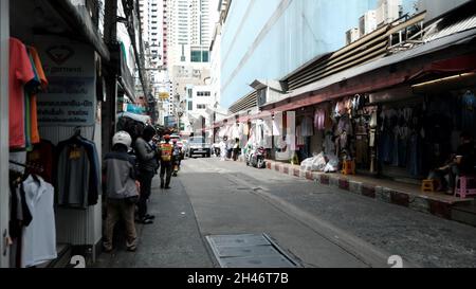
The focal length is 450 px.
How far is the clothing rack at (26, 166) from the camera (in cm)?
413.7
